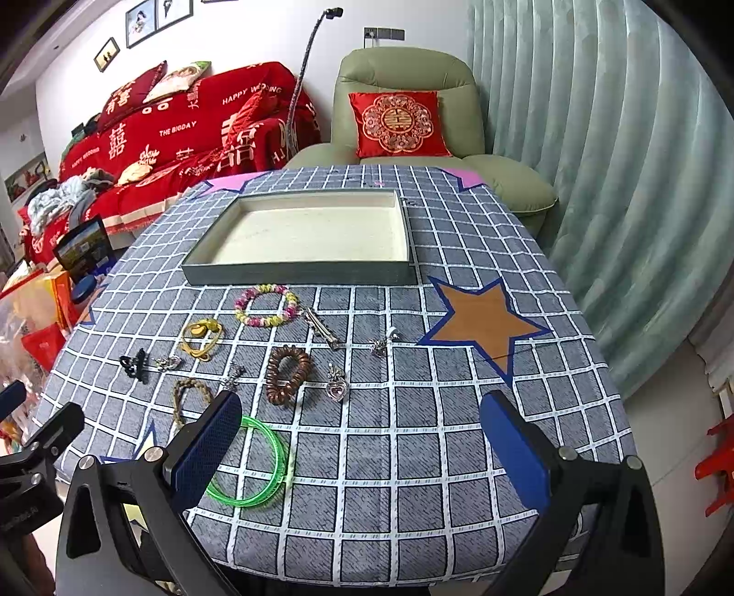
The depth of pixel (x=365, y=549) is one hundred forty-seven millimetres.
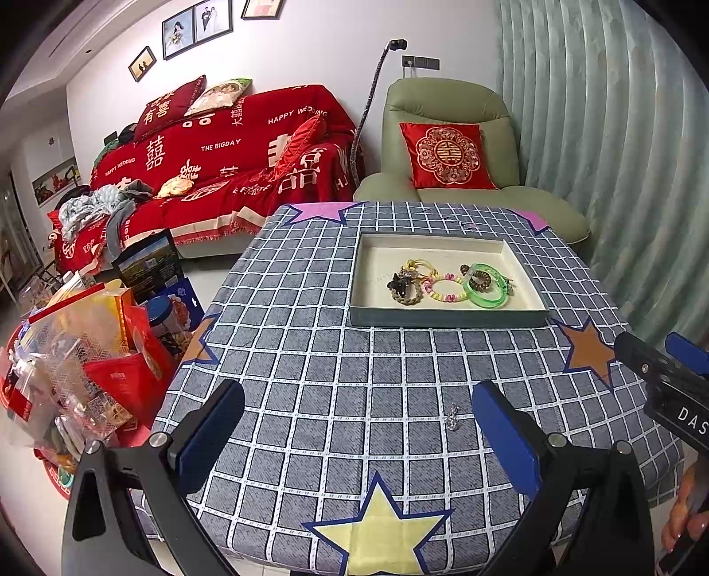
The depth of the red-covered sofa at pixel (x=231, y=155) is one thousand four hundred sixty-nine millimetres.
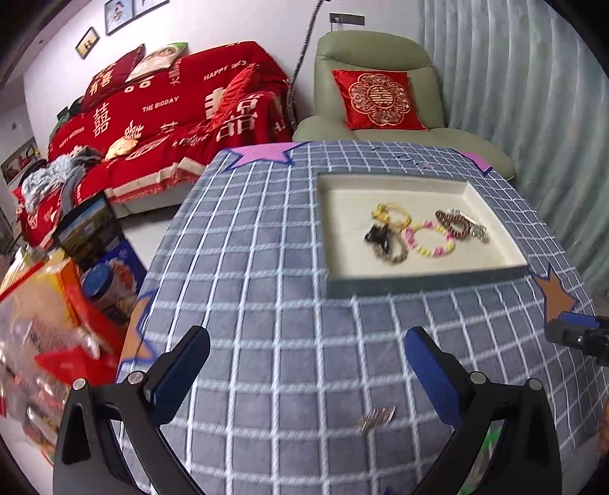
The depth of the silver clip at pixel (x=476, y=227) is two hundred ninety-seven millimetres.
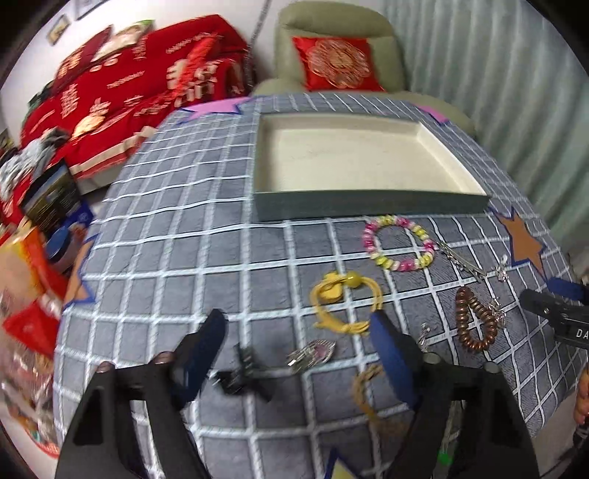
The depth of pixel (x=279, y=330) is one hundred fifty-six millimetres.
